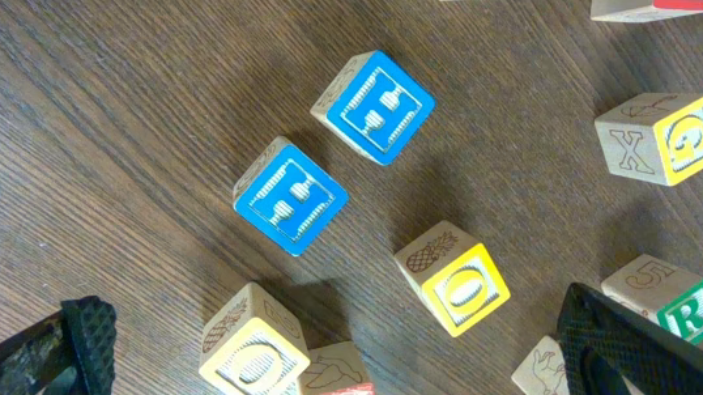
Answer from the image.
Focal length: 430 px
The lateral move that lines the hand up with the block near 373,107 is 1.8 cm right.
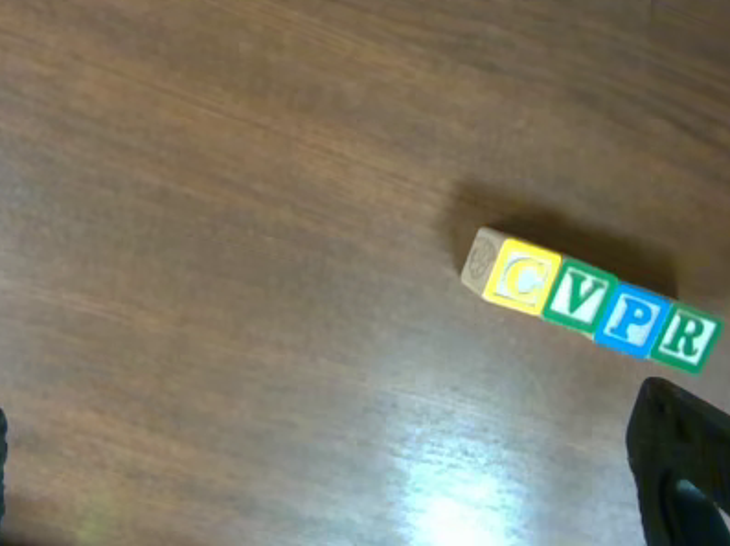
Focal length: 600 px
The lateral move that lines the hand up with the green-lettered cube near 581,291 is 12.9 cm right.
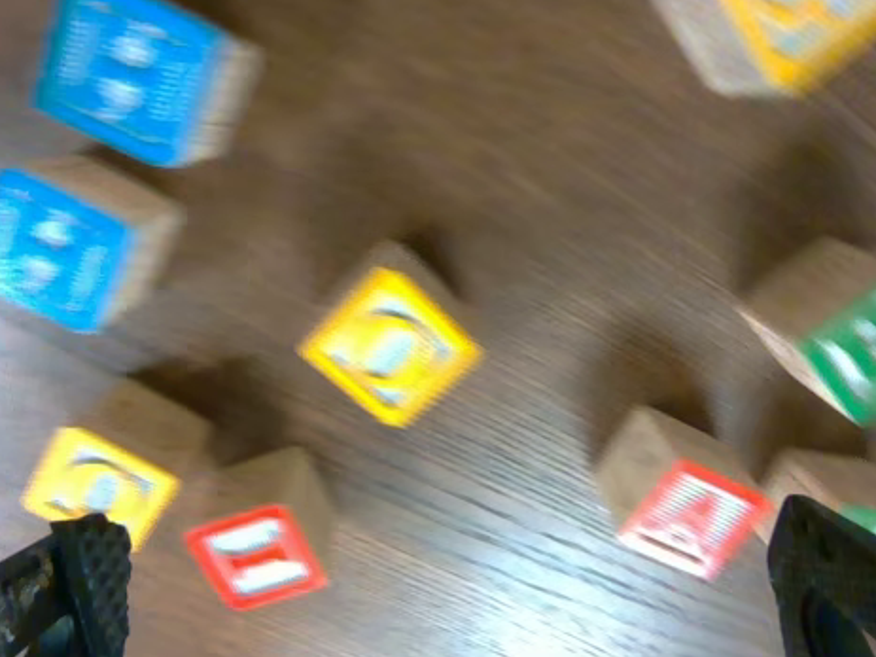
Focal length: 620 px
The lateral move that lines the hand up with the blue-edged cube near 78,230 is 7.8 cm left.
